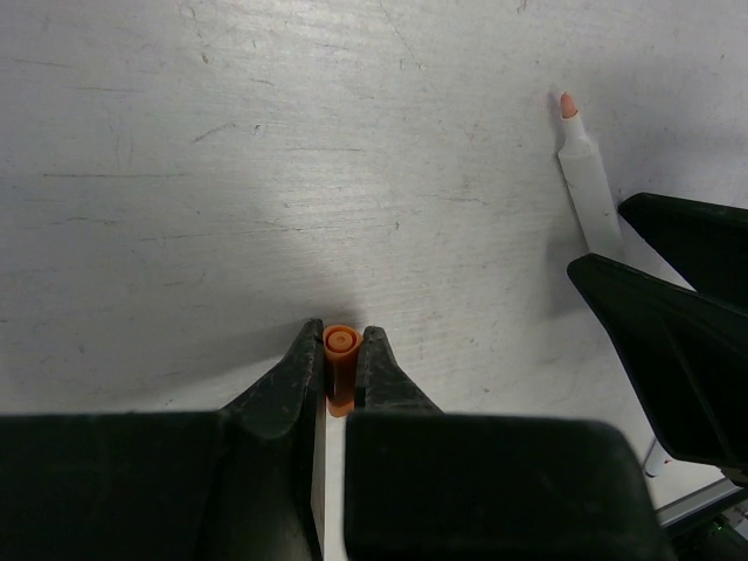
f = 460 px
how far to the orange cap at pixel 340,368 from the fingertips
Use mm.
roughly 21 millimetres

